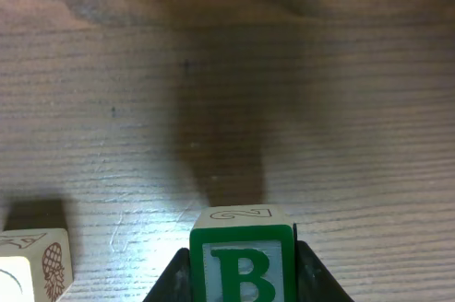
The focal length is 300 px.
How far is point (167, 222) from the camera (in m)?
0.140
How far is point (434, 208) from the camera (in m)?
0.148
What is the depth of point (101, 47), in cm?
12.9
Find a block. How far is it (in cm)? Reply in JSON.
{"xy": [241, 238], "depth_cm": 8.4}
